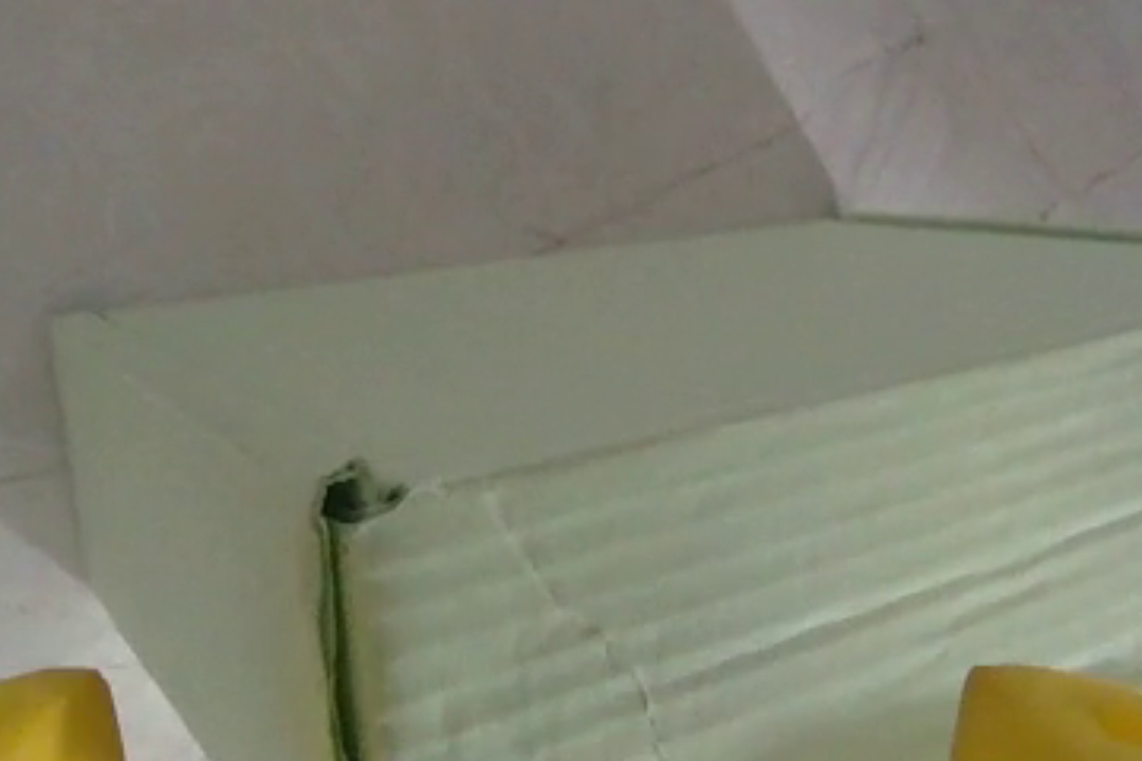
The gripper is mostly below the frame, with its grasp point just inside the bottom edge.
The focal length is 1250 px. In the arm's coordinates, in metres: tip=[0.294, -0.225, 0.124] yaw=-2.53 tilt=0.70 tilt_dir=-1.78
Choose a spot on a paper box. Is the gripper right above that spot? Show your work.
Paper box: at (566, 585)
Where the gripper would land: (514, 723)
Offset right in the picture ~ 0.005 m
Offset up in the picture ~ 0.010 m
Picture right, in the arm's axes = (cos(yaw), sin(yaw)) = (cos(-2.53), sin(-2.53)) = (-0.819, -0.574)
Picture up, in the arm's axes = (-sin(yaw), cos(yaw)) = (0.574, -0.819)
Move = offset right * picture right + offset up * picture up = 0.005 * (-0.819, -0.574) + 0.010 * (0.574, -0.819) = (0.002, -0.011) m
New position = tip + move = (0.294, -0.225) + (0.002, -0.011) = (0.296, -0.236) m
Distance to move = sqrt(0.002**2 + (-0.011)**2) = 0.011 m
Lined up (within 0.02 m)? 0.011 < 0.02, so yes
